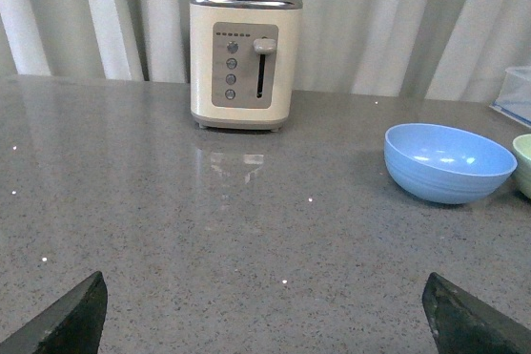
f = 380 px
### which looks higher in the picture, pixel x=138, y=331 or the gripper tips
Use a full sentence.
The gripper tips are higher in the picture.

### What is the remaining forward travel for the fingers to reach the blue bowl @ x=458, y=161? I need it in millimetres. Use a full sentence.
Moving straight along its axis, the tool tip reaches the level of the blue bowl @ x=458, y=161 after 341 mm.

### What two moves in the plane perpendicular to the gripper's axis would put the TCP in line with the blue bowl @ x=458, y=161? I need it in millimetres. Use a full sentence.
Move the gripper 271 mm to the right and 111 mm down.

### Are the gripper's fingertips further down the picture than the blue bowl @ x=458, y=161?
Yes.

